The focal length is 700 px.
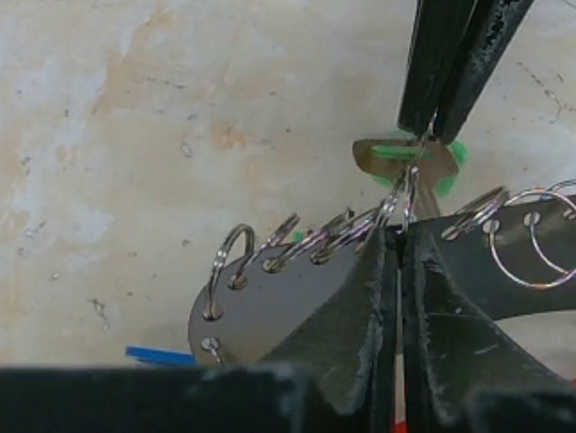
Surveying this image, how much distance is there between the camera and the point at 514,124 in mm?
240

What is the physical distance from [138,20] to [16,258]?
101 millimetres

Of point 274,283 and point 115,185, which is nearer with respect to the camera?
point 274,283

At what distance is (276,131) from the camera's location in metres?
0.254

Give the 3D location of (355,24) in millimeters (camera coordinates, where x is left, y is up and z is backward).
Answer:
(-26, 74, -265)

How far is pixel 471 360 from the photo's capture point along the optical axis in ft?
0.263

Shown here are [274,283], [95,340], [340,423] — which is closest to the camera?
[340,423]

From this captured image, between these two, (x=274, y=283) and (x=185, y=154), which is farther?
(x=185, y=154)

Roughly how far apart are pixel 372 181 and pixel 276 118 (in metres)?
0.044

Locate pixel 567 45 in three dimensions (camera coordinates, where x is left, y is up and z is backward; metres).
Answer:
(-0.105, 0.064, -0.247)

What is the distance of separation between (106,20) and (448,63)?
7.62 inches

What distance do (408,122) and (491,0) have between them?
3.1 cm

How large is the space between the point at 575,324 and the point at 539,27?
0.114 m

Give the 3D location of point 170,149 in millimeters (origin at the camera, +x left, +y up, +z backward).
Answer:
(41, 24, -259)

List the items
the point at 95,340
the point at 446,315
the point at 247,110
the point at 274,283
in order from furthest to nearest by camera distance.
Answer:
the point at 247,110 → the point at 95,340 → the point at 274,283 → the point at 446,315

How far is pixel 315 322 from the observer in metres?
0.097

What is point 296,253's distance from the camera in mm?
158

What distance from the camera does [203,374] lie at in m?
0.036

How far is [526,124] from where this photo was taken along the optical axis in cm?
23.9

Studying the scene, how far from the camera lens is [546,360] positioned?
0.689 ft

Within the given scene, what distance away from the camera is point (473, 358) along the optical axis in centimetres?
8.1

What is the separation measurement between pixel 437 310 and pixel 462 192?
5.61 inches
